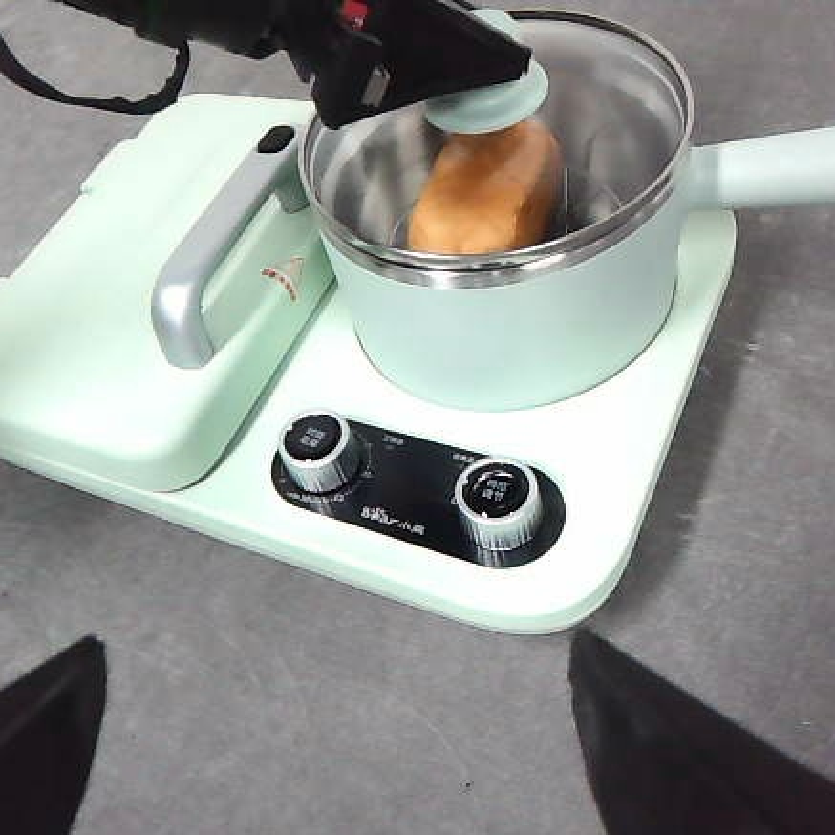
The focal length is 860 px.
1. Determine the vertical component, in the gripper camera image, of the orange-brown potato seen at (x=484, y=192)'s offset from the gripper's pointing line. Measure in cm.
Up by 4.5 cm.
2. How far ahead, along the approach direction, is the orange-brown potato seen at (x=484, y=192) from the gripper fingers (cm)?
26.5 cm.
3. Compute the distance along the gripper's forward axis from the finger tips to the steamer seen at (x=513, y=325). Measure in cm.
23.4 cm.
